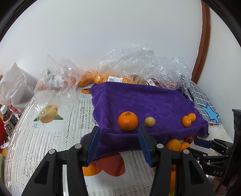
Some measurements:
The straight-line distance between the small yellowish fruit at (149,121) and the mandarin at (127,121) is 2.4 inches.
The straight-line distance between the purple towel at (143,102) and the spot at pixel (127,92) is 2.6 inches.
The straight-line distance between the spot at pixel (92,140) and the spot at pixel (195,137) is 11.5 inches.
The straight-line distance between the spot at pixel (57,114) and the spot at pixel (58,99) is 2.5 inches.
